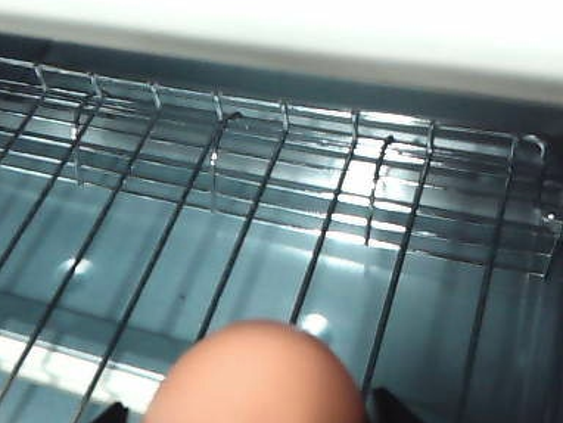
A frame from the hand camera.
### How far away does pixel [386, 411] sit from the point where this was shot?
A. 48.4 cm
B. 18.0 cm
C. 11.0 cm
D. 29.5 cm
C

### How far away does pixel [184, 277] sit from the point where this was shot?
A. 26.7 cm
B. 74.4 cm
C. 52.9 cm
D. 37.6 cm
A

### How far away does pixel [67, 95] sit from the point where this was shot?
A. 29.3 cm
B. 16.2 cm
A

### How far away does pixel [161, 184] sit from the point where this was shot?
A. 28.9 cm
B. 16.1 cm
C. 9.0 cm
A

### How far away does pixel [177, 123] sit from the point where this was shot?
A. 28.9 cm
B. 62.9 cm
A

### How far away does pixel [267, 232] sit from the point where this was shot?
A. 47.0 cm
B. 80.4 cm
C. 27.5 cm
C

